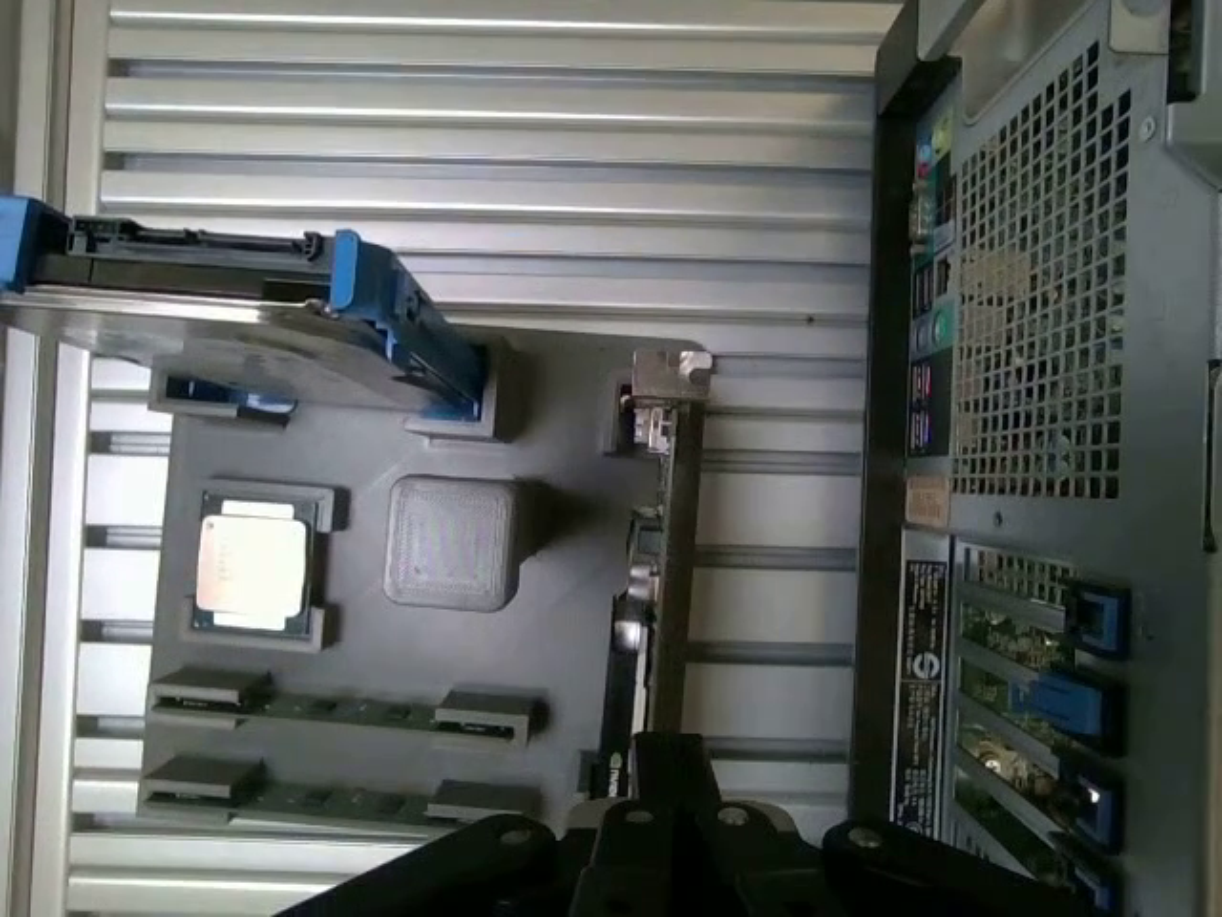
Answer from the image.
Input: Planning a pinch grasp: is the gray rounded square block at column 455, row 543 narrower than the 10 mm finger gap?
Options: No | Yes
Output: No
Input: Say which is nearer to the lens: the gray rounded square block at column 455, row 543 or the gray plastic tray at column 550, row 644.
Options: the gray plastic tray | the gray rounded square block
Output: the gray rounded square block
